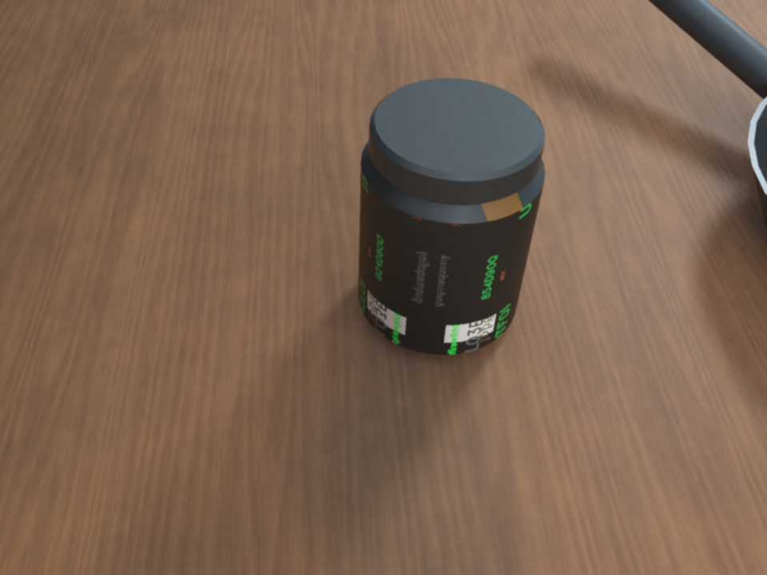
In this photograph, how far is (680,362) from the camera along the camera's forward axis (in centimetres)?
38.1

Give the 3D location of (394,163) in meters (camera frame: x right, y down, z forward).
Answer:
(0.004, -0.047, 0.313)

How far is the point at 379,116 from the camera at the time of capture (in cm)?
33.0

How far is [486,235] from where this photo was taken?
1.061 feet

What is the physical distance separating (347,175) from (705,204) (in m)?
0.20

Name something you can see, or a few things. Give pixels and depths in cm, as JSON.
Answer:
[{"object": "jar", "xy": [447, 212], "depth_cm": 31.6}]

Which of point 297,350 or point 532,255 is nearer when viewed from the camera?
point 297,350

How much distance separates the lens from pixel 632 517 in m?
0.32

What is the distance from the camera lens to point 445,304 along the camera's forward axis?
0.35 metres

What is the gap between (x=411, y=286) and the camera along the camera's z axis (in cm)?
34.5

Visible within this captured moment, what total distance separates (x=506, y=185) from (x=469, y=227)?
0.02m

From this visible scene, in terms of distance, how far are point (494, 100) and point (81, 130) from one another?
27.1cm

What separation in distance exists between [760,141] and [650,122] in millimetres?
85

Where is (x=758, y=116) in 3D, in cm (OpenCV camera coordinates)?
(20.2, -9.2, 44.6)

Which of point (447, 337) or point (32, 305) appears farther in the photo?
point (32, 305)

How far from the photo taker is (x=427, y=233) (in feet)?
1.06

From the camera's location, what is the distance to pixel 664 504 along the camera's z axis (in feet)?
1.08

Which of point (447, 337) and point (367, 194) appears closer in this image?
point (367, 194)
